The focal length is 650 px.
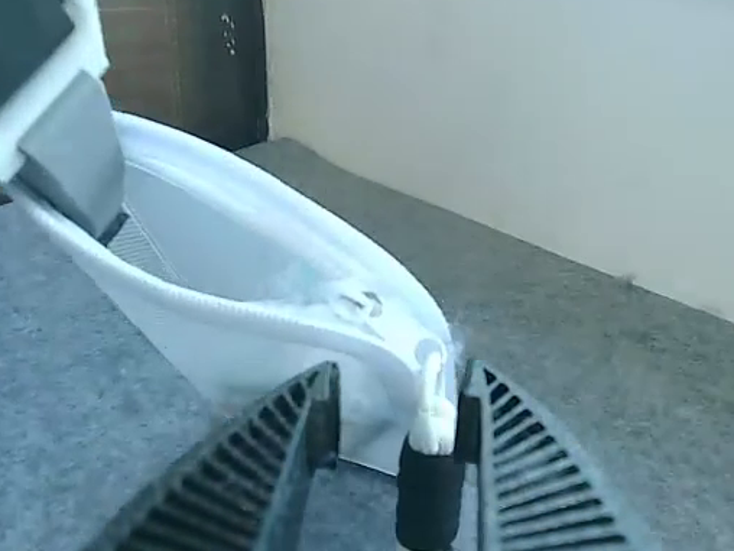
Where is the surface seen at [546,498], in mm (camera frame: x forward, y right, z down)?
(91, 25, 31)

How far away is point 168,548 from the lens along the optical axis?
0.271 feet

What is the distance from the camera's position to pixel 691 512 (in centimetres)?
30.8

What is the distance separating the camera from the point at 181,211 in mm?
185

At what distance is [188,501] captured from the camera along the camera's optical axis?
3.52 inches

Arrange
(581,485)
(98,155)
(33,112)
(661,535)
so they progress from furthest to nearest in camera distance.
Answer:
(661,535), (98,155), (33,112), (581,485)

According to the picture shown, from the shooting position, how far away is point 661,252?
476 millimetres

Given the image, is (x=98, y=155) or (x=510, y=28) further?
(x=510, y=28)

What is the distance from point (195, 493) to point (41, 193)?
10.2cm

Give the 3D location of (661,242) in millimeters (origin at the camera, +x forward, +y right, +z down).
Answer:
(474, 217, -25)

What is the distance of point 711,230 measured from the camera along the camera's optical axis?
1.456 ft

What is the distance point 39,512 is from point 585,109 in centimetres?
42.9

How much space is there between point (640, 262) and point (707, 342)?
3.23 inches

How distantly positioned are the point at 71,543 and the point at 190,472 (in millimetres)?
237

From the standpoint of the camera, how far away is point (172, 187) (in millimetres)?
182

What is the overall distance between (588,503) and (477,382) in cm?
3.4

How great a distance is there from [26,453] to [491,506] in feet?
1.022

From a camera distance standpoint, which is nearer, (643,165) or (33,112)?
(33,112)

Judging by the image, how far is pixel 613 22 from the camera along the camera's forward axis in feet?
1.462

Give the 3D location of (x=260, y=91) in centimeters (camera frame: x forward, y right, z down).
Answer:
(76.5, -12.5, -21.6)

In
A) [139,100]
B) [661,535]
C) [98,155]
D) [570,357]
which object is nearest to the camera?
[98,155]

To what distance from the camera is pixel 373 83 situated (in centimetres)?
64.3

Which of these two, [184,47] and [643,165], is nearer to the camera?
[643,165]
